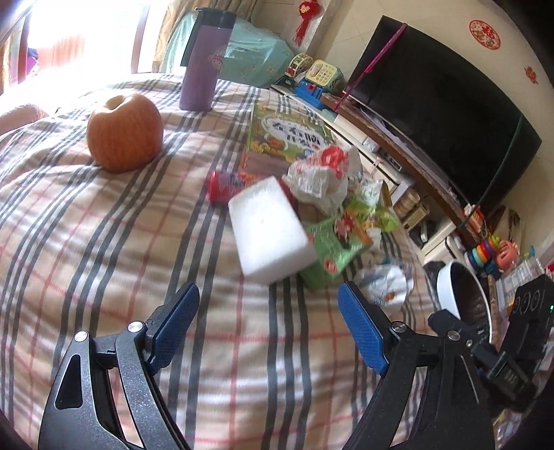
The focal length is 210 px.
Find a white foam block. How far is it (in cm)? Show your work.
Location: (274, 245)
Edges: (237, 248), (296, 216)
Span in pixels = √((296 - 237)² + (248 - 216)²) = 67 px
Real span ≈ 4.9 cm
Depth = focal length × real span / span in pixels = 210 × 4.9 / 67 = 15.4 cm
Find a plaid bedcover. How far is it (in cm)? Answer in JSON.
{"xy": [268, 369], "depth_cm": 12.6}
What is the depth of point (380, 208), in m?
0.272
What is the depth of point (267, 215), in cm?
15.8
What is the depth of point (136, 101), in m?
0.163
